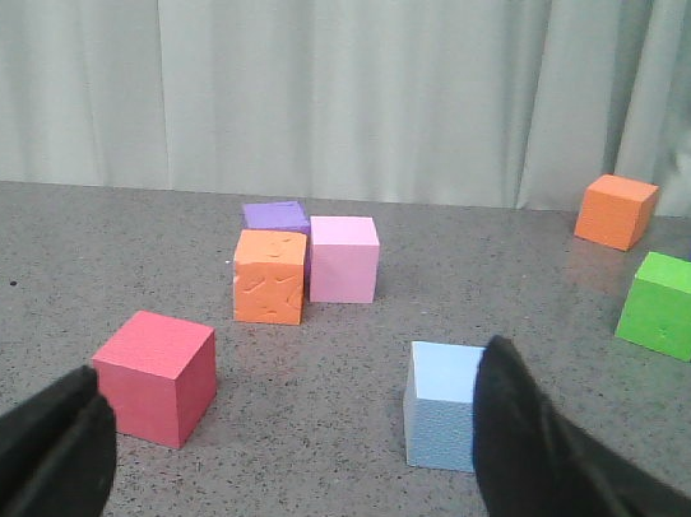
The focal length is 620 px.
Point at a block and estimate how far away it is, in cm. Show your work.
Pixel: (156, 366)
Endpoints: (137, 436), (169, 317)
Size in pixels = √((169 - 137)² + (436 - 317)²) = 123 px
True size ≈ 8.3 cm
Distance from the camera = focal length × true size / size in pixels = 620 × 8.3 / 123 = 41.8 cm
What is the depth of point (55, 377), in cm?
48.1
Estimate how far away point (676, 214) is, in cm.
79.3
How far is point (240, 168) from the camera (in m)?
0.789
